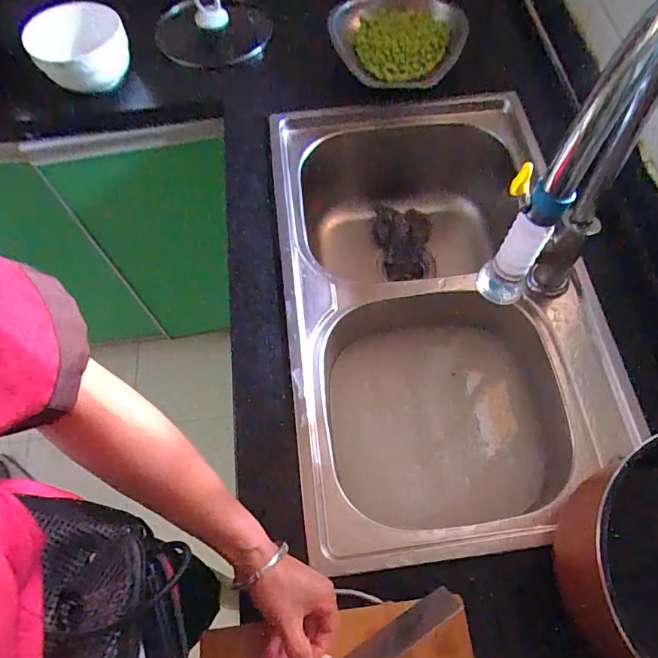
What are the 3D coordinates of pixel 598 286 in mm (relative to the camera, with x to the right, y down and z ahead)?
(355, -51, 599)

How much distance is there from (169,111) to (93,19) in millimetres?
156

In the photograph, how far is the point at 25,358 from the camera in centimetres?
28.7

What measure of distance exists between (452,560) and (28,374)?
1.344 feet

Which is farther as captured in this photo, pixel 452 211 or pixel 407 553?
pixel 452 211

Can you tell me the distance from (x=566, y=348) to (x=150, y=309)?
1024 mm

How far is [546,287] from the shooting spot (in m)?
0.631

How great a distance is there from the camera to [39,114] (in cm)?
90.5

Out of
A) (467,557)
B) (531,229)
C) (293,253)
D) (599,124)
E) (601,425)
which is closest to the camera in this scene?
(599,124)

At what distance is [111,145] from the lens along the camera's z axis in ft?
2.889

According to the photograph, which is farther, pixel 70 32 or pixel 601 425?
pixel 70 32

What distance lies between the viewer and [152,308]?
126.0 centimetres

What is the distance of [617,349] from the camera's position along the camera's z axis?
22.99 inches

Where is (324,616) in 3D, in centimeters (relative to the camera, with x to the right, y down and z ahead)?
(-0.4, 26.6, 39.4)

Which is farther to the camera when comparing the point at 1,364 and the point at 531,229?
the point at 531,229

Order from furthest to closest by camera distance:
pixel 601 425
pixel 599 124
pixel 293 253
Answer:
pixel 293 253
pixel 601 425
pixel 599 124

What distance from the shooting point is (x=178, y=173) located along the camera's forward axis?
86.1 centimetres

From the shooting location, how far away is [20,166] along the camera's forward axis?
0.940m

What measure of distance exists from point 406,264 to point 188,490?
0.640 m

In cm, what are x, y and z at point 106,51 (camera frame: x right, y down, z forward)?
(-34.7, -42.7, 86.3)

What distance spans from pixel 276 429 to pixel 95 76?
0.636m

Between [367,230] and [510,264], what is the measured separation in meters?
0.535

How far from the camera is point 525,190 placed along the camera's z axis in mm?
348
